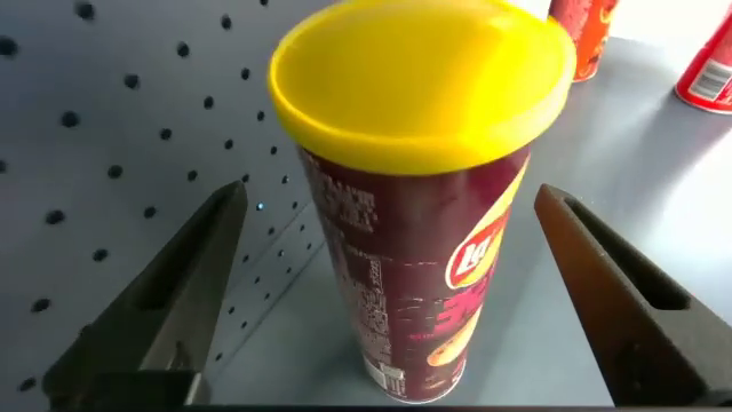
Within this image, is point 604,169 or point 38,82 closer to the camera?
point 38,82

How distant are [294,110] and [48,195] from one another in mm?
125

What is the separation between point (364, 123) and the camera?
78 mm

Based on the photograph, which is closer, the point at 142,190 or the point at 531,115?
the point at 531,115

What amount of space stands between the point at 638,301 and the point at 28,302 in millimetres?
207

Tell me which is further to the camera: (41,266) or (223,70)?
(223,70)

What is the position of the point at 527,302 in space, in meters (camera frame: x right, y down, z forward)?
(0.113, 0.060, 0.258)

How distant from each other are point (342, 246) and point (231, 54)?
13.0cm

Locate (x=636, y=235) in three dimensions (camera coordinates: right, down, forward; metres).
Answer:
(0.206, 0.015, 0.281)

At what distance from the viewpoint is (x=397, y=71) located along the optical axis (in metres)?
0.084

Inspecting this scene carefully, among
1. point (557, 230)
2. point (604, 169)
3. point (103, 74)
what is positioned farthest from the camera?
point (604, 169)

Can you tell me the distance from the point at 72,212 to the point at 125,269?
38 mm

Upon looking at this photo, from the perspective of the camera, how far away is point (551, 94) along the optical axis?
0.078m

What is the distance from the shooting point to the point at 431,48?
0.087 meters

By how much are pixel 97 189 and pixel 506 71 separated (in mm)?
164

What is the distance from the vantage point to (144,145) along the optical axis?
16.8 centimetres

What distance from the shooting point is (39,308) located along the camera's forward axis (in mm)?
157

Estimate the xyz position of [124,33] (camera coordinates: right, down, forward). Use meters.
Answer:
(-0.095, -0.072, 0.147)

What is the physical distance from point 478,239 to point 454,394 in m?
0.159

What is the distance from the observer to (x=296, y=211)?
27.0 cm

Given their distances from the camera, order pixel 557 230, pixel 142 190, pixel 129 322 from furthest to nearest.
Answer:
pixel 142 190 → pixel 557 230 → pixel 129 322

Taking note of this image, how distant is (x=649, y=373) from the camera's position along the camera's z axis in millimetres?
75

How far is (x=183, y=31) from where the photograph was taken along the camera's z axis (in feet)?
0.545
